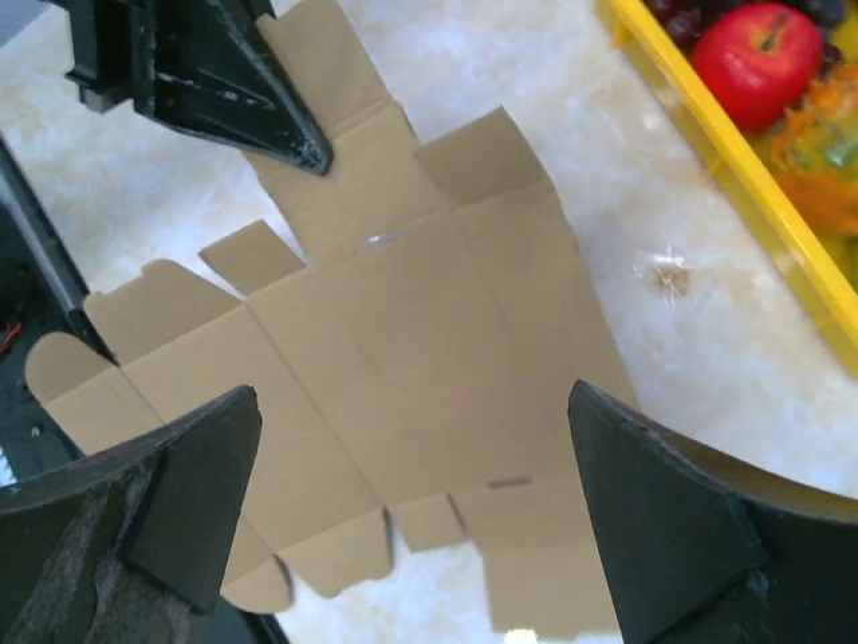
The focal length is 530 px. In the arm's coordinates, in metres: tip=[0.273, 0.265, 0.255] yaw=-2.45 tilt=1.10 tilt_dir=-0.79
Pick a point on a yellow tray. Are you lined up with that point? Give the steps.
Yellow tray: pixel (811, 262)
Spot straight below the gripper: (466, 423)
Offset right in the picture ≈ 0.202 m
Offset up in the picture ≈ 0.092 m
Picture right, in the arm's axes = (cos(yaw), sin(yaw)) = (cos(-2.45), sin(-2.45)) = (-0.770, -0.638)
Picture up, in the arm's axes = (-sin(yaw), cos(yaw)) = (0.638, -0.770)
Move = offset right * picture right + offset up * picture up = 0.202 * (-0.770, -0.638) + 0.092 * (0.638, -0.770) = (-0.097, -0.200) m
Goal = tip + move = (0.273, 0.265) + (-0.097, -0.200) = (0.176, 0.065) m
Length of the move = sqrt((-0.097)^2 + (-0.200)^2) = 0.222 m
Lined up (within 0.02 m)? 0.222 >= 0.02, so no
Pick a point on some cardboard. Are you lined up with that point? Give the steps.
Cardboard: pixel (412, 361)
Spot straight below the gripper: (466, 423)
Offset right in the picture ≈ -0.027 m
Offset up in the picture ≈ 0.033 m
Picture right, in the arm's axes = (cos(yaw), sin(yaw)) = (cos(-2.45), sin(-2.45)) = (-0.770, -0.638)
Picture up, in the arm's axes = (-sin(yaw), cos(yaw)) = (0.638, -0.770)
Move = offset right * picture right + offset up * picture up = -0.027 * (-0.770, -0.638) + 0.033 * (0.638, -0.770) = (0.042, -0.008) m
Goal = tip + move = (0.273, 0.265) + (0.042, -0.008) = (0.315, 0.257) m
Length of the move = sqrt(0.042^2 + (-0.008)^2) = 0.043 m
Lined up (within 0.02 m)? 0.043 >= 0.02, so no
